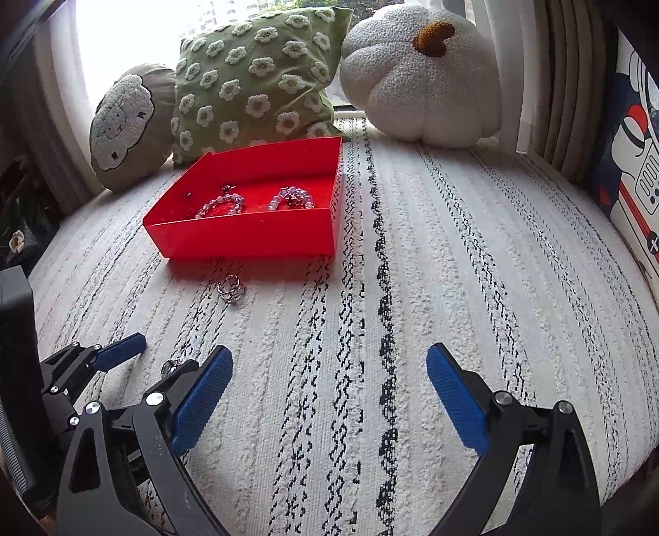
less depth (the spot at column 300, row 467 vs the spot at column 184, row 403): the spot at column 184, row 403
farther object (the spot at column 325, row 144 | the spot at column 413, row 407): the spot at column 325, row 144
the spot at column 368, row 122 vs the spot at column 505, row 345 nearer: the spot at column 505, row 345
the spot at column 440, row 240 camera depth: 9.1 in
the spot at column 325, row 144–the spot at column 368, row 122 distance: 11.5 in
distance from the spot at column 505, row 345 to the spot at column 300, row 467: 6.5 in
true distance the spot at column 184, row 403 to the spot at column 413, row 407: 5.1 in
